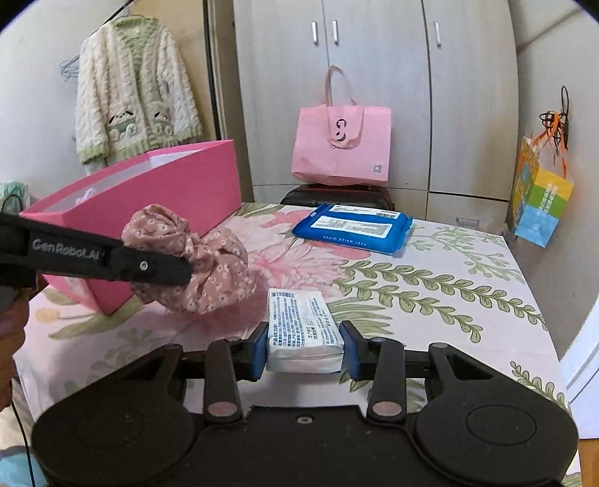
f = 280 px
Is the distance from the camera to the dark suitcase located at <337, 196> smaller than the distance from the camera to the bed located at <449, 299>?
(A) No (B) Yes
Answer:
(A) No
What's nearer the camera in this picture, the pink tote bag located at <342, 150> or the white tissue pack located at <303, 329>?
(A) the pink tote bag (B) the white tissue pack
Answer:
(B) the white tissue pack
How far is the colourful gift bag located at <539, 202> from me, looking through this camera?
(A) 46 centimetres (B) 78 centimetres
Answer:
(A) 46 centimetres
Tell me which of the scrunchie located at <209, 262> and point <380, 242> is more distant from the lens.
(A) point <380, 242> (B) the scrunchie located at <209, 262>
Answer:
(A) point <380, 242>
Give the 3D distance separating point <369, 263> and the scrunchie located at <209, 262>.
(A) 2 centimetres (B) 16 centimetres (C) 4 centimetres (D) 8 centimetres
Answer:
(B) 16 centimetres
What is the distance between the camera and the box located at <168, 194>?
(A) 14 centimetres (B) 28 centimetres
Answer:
(B) 28 centimetres
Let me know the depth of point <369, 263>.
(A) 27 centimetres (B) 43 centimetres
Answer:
(A) 27 centimetres
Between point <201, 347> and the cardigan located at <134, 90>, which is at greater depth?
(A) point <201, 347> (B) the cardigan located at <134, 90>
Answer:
(B) the cardigan located at <134, 90>
